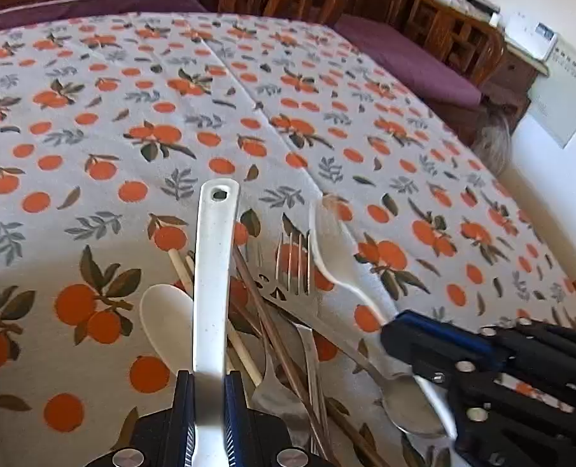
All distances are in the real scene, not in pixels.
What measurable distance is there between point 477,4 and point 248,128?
1733 millimetres

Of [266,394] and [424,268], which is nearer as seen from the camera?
[266,394]

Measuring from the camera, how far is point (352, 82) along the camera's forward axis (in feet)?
1.70

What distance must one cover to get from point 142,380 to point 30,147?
8.65 inches

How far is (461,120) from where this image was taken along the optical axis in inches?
44.69

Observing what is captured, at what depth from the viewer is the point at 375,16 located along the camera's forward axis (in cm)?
138.6

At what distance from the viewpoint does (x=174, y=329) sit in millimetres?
195

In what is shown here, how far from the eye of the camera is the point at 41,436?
0.14 metres

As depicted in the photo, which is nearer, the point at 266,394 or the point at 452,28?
the point at 266,394

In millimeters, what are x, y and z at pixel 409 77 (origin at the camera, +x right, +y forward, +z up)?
(333, 947, 413)

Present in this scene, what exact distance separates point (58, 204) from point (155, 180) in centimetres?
7.4

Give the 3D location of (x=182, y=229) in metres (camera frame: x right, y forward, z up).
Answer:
(-0.069, 0.252, 0.003)

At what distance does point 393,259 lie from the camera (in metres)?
0.30

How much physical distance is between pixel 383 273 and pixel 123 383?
19.3 cm

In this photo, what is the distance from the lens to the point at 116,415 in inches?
6.36

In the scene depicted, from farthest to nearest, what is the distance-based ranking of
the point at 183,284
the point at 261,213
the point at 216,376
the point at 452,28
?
the point at 452,28
the point at 261,213
the point at 183,284
the point at 216,376

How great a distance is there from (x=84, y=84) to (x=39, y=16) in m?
0.70

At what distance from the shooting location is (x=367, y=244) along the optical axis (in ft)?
0.97

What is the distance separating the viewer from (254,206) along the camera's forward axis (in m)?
0.29

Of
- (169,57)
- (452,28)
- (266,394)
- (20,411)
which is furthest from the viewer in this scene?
(452,28)

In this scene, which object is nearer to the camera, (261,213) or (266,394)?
(266,394)

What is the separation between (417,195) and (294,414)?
25.4 cm

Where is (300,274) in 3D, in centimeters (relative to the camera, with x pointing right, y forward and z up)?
(0.9, 25.7, -2.7)
